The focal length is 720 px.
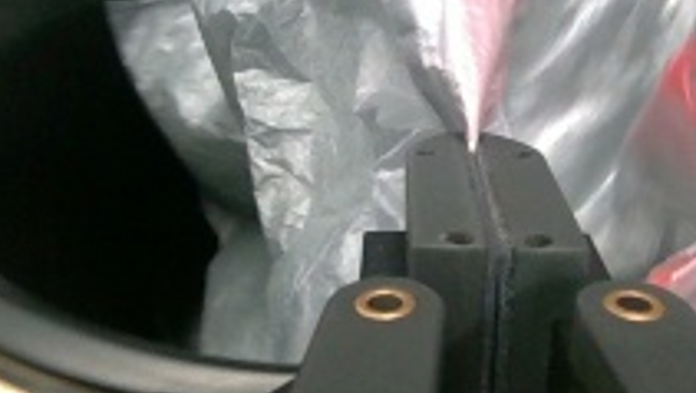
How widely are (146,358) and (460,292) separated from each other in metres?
0.05

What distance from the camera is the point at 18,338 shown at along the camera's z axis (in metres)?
0.13

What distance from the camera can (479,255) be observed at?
0.287 ft

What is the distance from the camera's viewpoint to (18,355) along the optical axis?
4.92 inches

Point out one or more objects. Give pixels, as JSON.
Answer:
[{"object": "plastic bag", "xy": [387, 34]}]

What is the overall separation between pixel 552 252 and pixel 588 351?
0.74 inches

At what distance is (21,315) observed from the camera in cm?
12.3

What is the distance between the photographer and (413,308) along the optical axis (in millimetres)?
77

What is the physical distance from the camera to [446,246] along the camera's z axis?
0.09 metres

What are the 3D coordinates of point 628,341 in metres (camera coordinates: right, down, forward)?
(0.028, 0.015, 0.069)

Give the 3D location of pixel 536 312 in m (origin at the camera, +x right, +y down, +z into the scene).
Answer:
(0.024, 0.015, 0.088)

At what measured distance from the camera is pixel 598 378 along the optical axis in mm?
68

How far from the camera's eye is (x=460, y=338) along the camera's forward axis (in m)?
0.09
